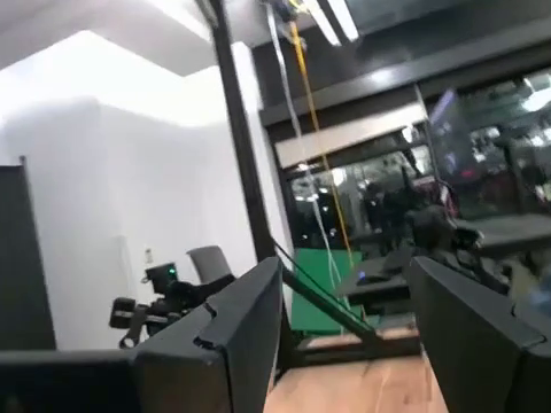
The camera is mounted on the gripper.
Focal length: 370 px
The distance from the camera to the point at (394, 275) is 1198 millimeters.
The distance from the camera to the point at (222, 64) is 895 millimeters.
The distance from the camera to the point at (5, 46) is 3385 millimeters.
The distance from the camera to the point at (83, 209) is 3243 millimeters.
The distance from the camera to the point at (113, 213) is 3151 millimeters.
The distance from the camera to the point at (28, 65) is 3476 millimeters.
